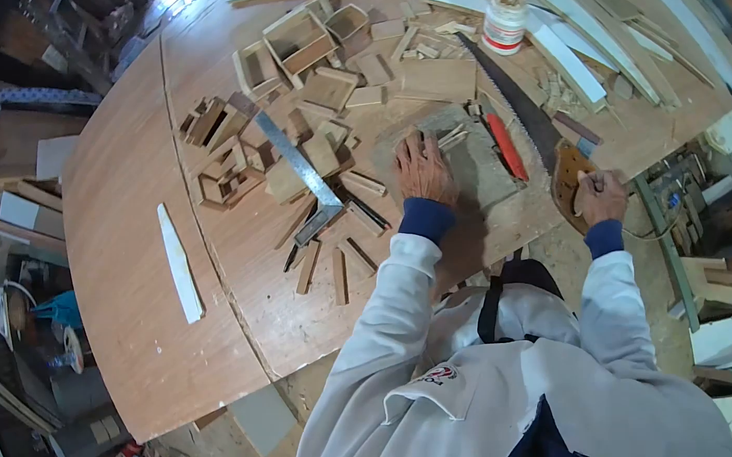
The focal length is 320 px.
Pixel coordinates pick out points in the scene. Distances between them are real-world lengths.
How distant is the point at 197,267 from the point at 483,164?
63.3cm

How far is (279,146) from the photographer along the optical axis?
57.8 cm

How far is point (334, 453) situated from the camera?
22.7cm

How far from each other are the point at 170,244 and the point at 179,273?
3.06 inches

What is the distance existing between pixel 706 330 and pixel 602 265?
1500mm

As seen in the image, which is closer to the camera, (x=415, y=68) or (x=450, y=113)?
(x=450, y=113)

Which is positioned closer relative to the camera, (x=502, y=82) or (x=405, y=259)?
(x=405, y=259)

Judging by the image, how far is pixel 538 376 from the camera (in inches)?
9.18

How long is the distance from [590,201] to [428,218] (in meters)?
0.25

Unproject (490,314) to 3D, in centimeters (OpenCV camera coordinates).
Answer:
(16.6, 11.5, 39.7)

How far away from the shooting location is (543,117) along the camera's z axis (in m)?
0.50

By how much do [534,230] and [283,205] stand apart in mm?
465

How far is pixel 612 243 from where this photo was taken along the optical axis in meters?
0.37

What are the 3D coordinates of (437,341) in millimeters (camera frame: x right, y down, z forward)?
(97, 157, 417)

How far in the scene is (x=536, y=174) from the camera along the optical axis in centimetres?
50.6

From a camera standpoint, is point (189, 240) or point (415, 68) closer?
point (415, 68)

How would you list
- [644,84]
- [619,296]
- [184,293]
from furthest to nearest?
[184,293] → [644,84] → [619,296]

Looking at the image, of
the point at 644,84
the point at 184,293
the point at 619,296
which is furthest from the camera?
the point at 184,293

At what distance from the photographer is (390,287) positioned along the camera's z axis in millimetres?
405

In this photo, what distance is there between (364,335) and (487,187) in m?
0.30

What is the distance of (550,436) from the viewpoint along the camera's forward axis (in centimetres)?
15.9

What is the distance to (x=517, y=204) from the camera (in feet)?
1.68

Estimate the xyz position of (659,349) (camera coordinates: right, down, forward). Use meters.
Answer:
(1.438, 0.567, 1.000)
